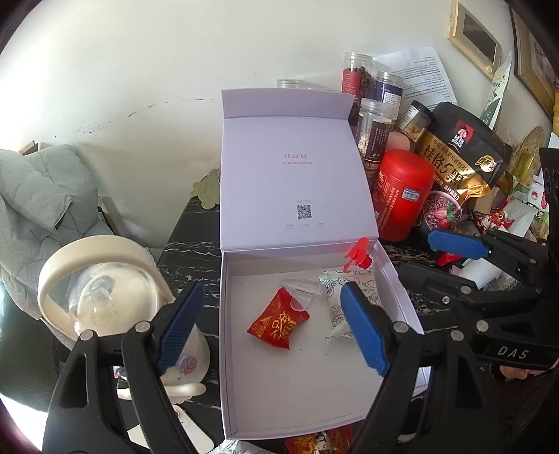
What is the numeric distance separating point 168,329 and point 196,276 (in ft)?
0.815

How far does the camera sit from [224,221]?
0.908 ft

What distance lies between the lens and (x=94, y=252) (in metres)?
0.081

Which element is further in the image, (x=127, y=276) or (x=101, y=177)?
(x=101, y=177)

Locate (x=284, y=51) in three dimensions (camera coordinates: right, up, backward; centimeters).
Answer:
(2.3, 36.1, -34.3)

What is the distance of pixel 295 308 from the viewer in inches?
9.80

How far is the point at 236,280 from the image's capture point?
0.299 metres

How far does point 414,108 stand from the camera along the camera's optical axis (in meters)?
0.318

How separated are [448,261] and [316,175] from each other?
0.295 metres

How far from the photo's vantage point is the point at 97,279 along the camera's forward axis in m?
0.101

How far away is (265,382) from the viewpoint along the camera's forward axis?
19.4 centimetres

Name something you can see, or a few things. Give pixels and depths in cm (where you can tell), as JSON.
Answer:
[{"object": "green jacket", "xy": [38, 195]}, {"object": "white printed snack packet", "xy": [337, 307]}, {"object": "black-gold oat bag", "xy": [458, 153]}, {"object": "white kettle", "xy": [104, 290], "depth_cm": 9.9}, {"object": "red canister", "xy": [398, 194], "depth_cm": 29.9}, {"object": "red candy packet", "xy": [277, 322], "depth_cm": 22.7}]

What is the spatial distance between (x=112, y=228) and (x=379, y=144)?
0.911 metres

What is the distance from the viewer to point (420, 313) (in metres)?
0.253

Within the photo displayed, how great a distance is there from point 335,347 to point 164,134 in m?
0.586

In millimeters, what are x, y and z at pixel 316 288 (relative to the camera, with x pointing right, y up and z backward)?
(56, -84, -266)

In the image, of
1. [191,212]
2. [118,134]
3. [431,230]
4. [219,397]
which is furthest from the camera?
[118,134]

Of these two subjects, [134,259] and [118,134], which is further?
[118,134]
